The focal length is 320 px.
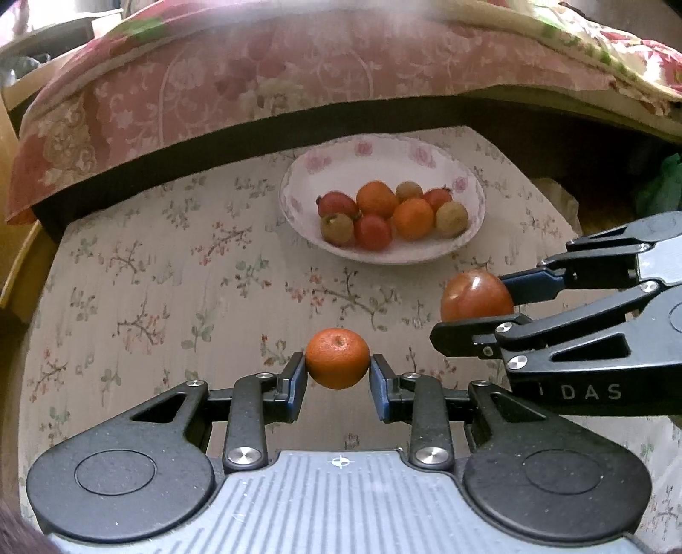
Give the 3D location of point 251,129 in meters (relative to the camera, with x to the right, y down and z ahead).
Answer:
(-0.102, -0.181, 0.325)

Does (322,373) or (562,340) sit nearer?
(562,340)

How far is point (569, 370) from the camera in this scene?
74 mm

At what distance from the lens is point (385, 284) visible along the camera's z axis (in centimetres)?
24.9

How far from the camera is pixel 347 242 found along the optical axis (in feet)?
0.81

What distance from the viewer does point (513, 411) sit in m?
0.08

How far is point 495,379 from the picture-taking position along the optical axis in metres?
0.20

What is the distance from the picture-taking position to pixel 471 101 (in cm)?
36.2

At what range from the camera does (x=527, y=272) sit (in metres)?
0.15

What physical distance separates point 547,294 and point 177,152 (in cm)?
38.0

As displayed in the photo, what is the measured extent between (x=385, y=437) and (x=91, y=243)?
1.188ft

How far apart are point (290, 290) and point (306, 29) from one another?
0.954 feet

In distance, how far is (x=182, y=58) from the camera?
0.815 ft

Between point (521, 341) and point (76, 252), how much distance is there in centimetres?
41.6

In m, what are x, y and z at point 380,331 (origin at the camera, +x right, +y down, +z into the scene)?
(0.029, 0.031, 0.226)

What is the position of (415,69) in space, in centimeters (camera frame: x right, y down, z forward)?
(9.2, -26.5, 31.5)

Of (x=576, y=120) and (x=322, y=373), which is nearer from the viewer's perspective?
(x=322, y=373)

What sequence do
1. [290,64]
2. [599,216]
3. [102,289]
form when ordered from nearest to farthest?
[102,289], [290,64], [599,216]

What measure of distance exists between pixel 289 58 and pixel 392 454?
369 mm

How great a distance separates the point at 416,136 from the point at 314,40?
0.18m

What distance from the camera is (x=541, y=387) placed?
0.09 m

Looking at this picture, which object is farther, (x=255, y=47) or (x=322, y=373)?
(x=255, y=47)

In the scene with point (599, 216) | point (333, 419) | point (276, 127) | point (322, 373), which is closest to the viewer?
point (322, 373)
